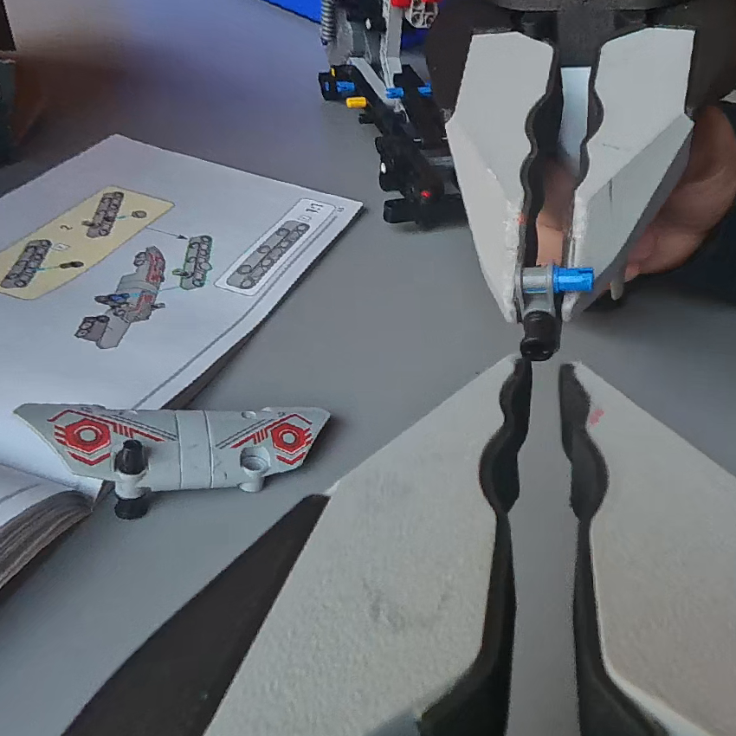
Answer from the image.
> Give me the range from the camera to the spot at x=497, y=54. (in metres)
0.20 metres.
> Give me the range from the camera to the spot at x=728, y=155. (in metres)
0.25 metres.
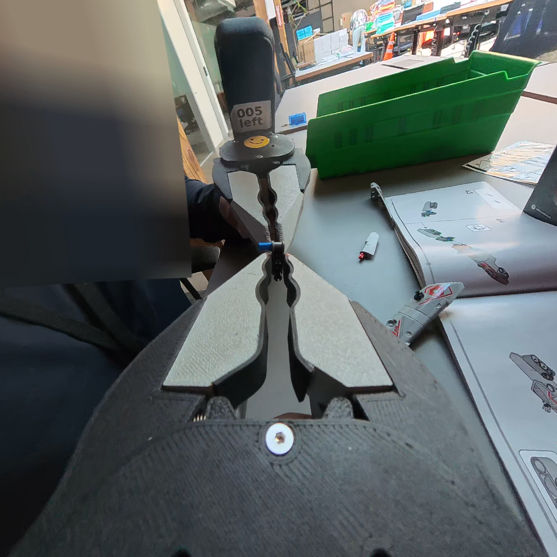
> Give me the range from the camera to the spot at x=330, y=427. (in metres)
0.05 metres.
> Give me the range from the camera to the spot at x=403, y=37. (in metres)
4.46 metres.
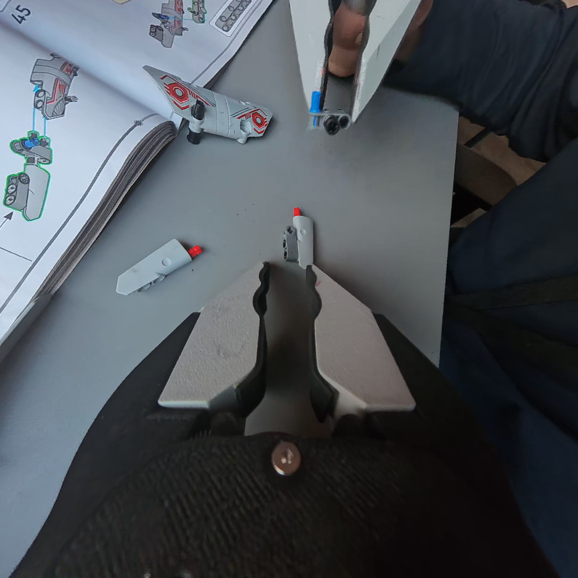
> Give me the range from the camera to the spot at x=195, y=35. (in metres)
0.18 metres.
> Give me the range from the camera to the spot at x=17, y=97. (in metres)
0.11 metres.
